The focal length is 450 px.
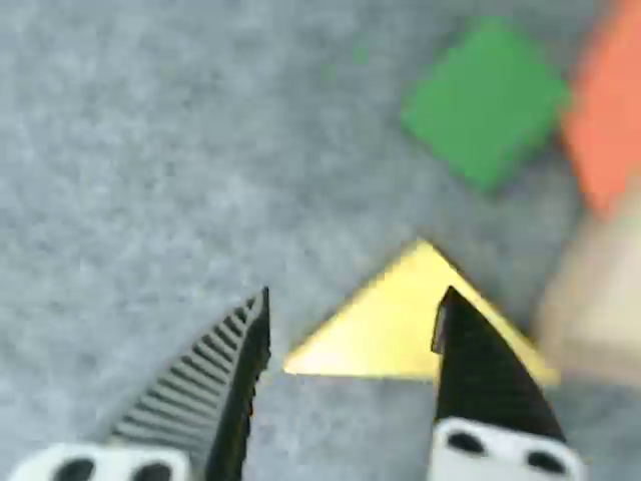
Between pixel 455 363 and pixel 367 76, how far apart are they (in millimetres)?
81

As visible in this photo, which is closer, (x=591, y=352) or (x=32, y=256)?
(x=32, y=256)

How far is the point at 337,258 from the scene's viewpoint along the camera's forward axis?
0.498ft

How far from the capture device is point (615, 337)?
0.554 ft

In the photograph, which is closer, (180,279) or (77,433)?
(180,279)

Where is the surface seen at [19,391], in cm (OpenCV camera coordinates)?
(-11.1, 5.6, 16.8)

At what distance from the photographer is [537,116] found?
0.126 m

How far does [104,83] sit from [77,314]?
0.079 m

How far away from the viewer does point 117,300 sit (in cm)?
15.5

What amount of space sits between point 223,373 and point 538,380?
12.3 centimetres

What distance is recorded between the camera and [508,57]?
11.9cm

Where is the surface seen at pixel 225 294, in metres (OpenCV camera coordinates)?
(-0.032, 0.018, 0.156)

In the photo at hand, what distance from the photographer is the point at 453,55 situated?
11.9 cm

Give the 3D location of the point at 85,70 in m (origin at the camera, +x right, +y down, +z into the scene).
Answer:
(-0.063, -0.046, 0.123)

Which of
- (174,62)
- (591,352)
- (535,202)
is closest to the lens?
(174,62)

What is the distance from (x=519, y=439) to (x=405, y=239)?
0.084 metres

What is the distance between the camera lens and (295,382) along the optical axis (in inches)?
6.80

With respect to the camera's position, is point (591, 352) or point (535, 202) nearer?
point (535, 202)

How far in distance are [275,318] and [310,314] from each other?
13 mm

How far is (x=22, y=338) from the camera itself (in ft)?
0.524

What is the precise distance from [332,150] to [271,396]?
9.8 cm

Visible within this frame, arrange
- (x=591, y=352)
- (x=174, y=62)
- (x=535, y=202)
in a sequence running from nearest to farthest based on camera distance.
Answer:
1. (x=174, y=62)
2. (x=535, y=202)
3. (x=591, y=352)

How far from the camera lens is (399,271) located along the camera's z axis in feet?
0.478
